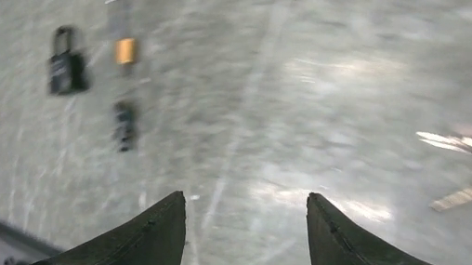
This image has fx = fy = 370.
Scanning the image like a line of English text, which would you come to first, the thin key at x=463, y=197 or the padlock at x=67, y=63?
[A] the thin key
[B] the padlock
B
Consider two statements: the thin key at x=463, y=197 is to the right of the padlock, and the thin key at x=463, y=197 is to the left of the padlock. Which statement holds, the first claim or the second claim?
[A] the first claim
[B] the second claim
A
First claim: the thin key at x=463, y=197 is nearer the camera than the padlock. Second claim: the padlock is nearer the camera than the thin key at x=463, y=197. Which is true, the second claim or the first claim?
[A] the first claim
[B] the second claim
A
If the rule is 'grab the thin key at x=463, y=197 unless it is closer to the camera than the padlock', should the thin key at x=463, y=197 be grabbed?
[A] no
[B] yes
A
